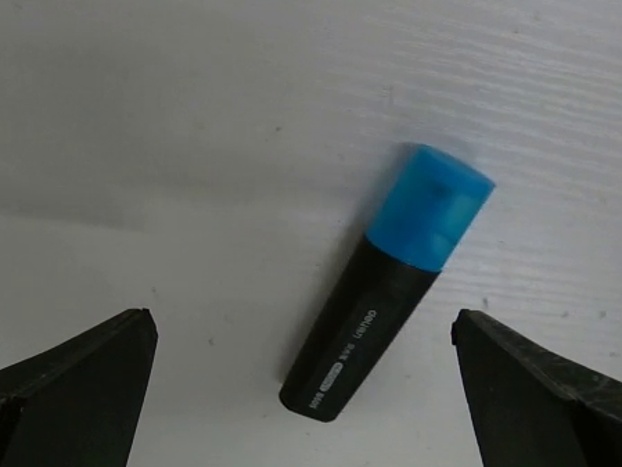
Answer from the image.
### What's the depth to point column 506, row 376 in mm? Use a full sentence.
The depth of point column 506, row 376 is 107mm.

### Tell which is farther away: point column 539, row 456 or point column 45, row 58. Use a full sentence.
Between point column 539, row 456 and point column 45, row 58, the greater distance from the camera belongs to point column 45, row 58.

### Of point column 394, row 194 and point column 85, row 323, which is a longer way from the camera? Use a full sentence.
Between point column 394, row 194 and point column 85, row 323, the more distant from the lens is point column 85, row 323.

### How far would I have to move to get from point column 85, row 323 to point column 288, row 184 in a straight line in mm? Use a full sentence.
As the crow flies, point column 85, row 323 to point column 288, row 184 is 88mm.

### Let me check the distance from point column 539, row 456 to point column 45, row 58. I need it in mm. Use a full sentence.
The actual distance between point column 539, row 456 and point column 45, row 58 is close to 156mm.

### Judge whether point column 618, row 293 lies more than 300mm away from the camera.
no

